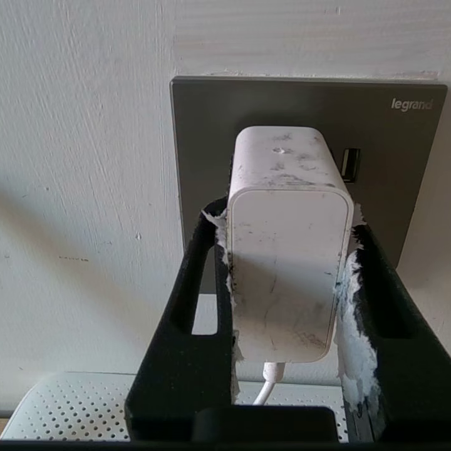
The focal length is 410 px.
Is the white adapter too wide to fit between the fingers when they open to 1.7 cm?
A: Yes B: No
A
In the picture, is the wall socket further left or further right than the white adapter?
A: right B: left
A
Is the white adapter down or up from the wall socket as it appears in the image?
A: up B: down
B
